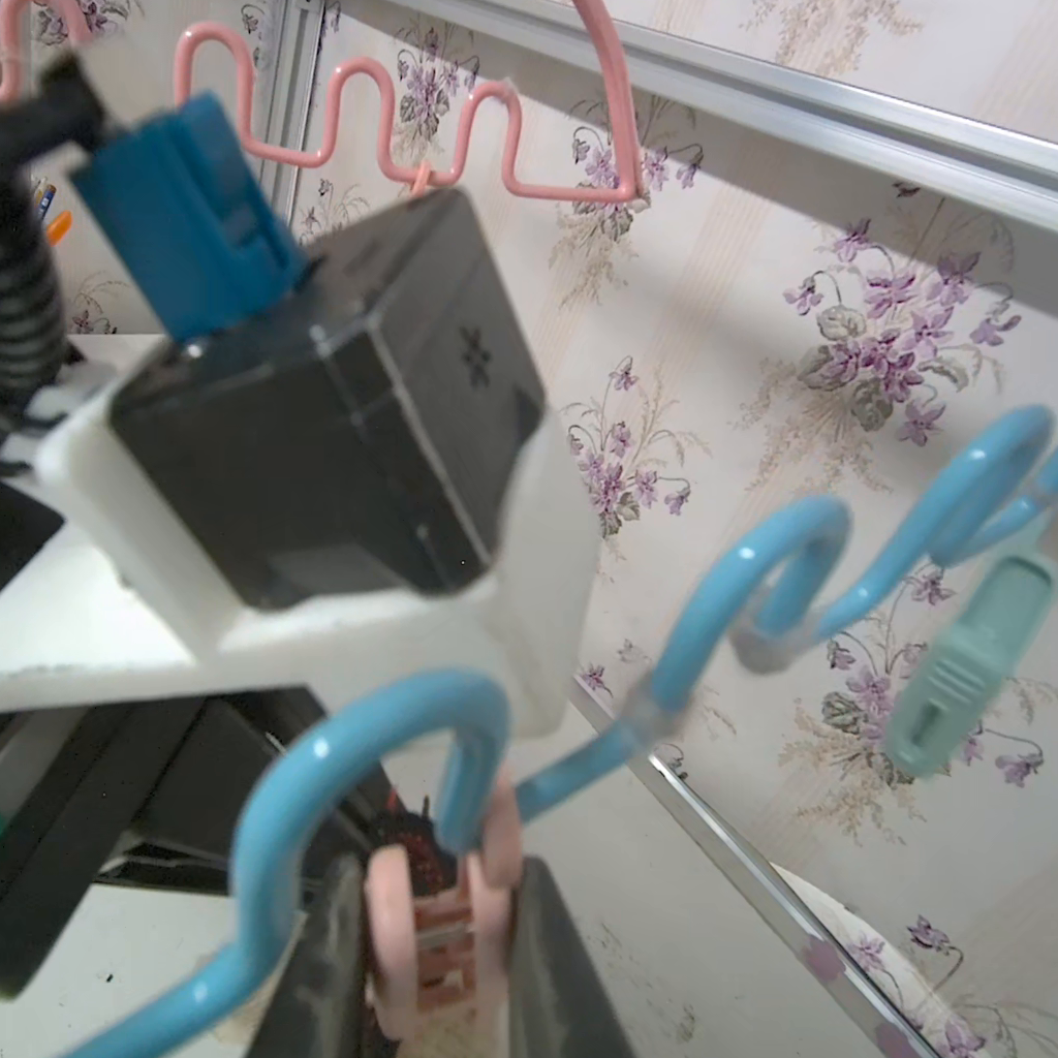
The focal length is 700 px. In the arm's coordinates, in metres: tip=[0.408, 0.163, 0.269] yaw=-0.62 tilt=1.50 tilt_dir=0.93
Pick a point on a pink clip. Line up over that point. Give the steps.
Pink clip: pixel (436, 924)
Spot straight below the gripper: (434, 896)
Error right in the image ~ -0.002 m
Error up in the image ~ -0.009 m
Image right, in the arm's axes = (cos(yaw), sin(yaw)) = (cos(-0.62), sin(-0.62)) = (0.814, -0.581)
Image up, in the arm's axes = (-sin(yaw), cos(yaw)) = (0.581, 0.814)
Move = error right * image right + error up * image up = -0.002 * (0.814, -0.581) + (-0.009) * (0.581, 0.814) = (-0.007, -0.006) m
Goal = tip + move = (0.408, 0.163) + (-0.007, -0.006) = (0.401, 0.157) m
Distance to move = sqrt((-0.007)**2 + (-0.006)**2) = 0.009 m
Lined up already (within 0.02 m)? 0.009 < 0.02, so yes
